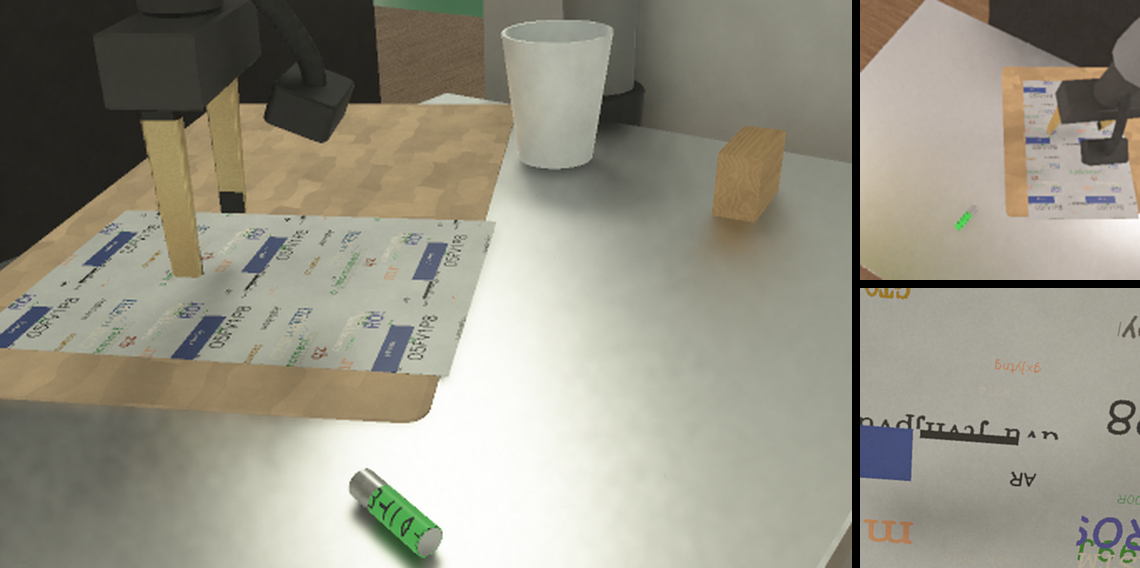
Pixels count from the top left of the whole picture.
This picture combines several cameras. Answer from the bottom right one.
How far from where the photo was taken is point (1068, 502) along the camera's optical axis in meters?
0.126

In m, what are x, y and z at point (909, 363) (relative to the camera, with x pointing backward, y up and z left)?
(-0.110, 0.015, 0.021)

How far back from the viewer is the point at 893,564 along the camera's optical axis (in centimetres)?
13.1

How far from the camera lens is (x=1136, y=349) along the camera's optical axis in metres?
0.112

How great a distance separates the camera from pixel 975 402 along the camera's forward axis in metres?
0.115

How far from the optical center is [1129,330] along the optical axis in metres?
0.110

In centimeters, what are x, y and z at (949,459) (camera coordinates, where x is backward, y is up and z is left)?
(-12.0, -0.8, 1.2)

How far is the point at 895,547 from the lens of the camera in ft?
0.424

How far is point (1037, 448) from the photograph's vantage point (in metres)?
0.120

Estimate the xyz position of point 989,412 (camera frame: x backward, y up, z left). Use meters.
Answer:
(-0.116, 0.004, 0.002)

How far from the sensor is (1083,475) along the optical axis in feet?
0.406

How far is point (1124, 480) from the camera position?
125 millimetres
